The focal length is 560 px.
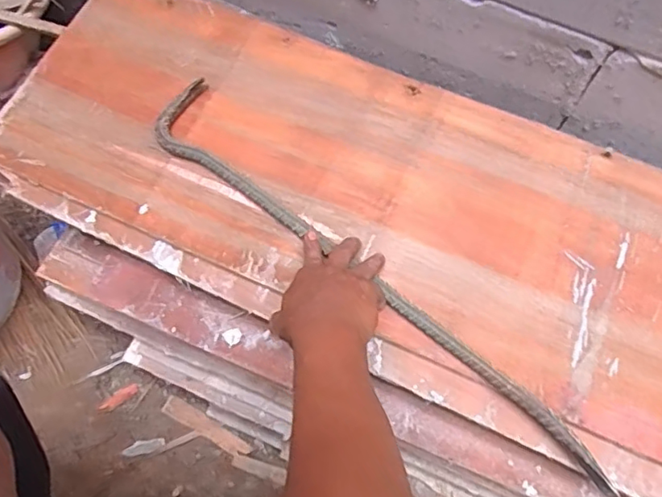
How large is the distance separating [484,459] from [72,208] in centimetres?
54.4

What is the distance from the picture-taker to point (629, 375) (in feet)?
1.801

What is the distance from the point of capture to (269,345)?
642 mm

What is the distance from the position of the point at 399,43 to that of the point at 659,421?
50.8cm

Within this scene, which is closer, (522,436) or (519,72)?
(522,436)

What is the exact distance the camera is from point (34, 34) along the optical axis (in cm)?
81.3

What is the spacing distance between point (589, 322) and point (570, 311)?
0.022m

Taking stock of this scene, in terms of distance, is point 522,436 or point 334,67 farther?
point 334,67

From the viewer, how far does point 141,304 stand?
2.186 feet

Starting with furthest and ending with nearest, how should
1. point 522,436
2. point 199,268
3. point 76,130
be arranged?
point 76,130, point 199,268, point 522,436

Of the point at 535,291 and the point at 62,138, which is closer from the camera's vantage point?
the point at 535,291

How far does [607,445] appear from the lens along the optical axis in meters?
0.543

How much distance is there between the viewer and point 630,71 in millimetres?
568

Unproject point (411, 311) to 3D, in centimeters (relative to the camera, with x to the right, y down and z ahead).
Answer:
(8.2, 6.3, 56.5)

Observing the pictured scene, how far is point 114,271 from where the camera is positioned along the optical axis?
2.231 feet

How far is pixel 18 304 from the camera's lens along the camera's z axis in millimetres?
870

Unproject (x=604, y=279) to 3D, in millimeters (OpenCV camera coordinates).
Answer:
(288, 32, 581)

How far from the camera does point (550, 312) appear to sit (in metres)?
0.574

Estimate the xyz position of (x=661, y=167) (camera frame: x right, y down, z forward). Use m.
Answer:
(0.385, -0.094, 0.639)

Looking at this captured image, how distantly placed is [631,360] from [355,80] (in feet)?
1.420

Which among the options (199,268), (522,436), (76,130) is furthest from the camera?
(76,130)

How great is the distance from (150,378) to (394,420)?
0.415 metres

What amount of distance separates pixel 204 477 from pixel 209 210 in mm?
402
